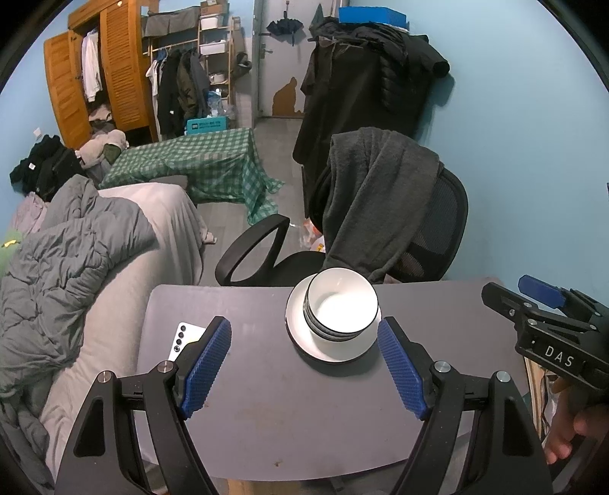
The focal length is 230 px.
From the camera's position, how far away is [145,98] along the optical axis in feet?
4.20

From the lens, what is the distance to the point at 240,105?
1909 mm

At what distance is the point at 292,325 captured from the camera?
375mm

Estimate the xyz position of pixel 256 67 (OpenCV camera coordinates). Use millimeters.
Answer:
(-498, -1963, 1812)

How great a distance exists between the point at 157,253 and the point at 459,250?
117.3cm

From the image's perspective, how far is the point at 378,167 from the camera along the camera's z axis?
0.52m

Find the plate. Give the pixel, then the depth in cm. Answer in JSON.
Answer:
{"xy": [305, 343], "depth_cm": 35.3}

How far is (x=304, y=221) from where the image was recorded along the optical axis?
1399 mm

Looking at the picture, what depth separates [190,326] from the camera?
0.39 meters

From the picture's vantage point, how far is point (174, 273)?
930mm

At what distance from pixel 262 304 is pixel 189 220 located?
2.828 feet

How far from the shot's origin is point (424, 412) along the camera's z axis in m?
0.06

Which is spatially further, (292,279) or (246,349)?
(292,279)

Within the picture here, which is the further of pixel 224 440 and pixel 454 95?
pixel 454 95

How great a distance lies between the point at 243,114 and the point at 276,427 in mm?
2480

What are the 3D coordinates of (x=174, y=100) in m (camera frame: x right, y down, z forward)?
(-1.056, -1.276, 1.376)

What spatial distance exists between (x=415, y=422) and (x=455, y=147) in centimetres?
88.8

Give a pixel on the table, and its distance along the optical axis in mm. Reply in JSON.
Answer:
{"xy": [267, 400], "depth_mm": 335}

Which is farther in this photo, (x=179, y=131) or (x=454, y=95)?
(x=179, y=131)
